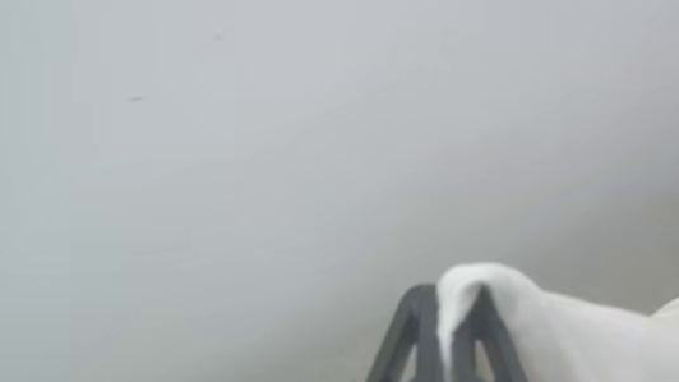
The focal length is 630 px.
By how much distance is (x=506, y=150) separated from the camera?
0.582 meters

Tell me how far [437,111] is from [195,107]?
7.81 inches

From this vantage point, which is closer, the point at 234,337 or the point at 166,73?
the point at 166,73

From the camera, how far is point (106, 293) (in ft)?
1.953

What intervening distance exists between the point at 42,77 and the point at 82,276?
0.558ft

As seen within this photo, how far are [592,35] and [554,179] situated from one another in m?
0.141

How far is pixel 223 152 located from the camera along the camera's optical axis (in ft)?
1.822

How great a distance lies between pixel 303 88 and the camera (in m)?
0.541

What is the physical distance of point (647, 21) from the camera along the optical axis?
1.798 feet

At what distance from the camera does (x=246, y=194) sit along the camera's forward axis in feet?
1.878

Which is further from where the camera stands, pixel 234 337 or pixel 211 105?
pixel 234 337

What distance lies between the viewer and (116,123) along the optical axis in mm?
537

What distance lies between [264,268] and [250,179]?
9.0cm

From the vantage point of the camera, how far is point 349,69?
1.767 ft

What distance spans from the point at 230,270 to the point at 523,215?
0.940ft

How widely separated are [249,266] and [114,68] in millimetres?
197

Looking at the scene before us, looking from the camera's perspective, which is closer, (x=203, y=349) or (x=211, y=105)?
(x=211, y=105)

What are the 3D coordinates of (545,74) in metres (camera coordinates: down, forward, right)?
(-0.108, 0.557, 0.186)

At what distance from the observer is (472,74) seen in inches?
21.68

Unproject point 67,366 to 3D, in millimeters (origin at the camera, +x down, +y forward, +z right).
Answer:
(162, 619, -246)

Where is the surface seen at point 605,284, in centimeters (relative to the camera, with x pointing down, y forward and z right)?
(5.7, 36.4, 16.4)
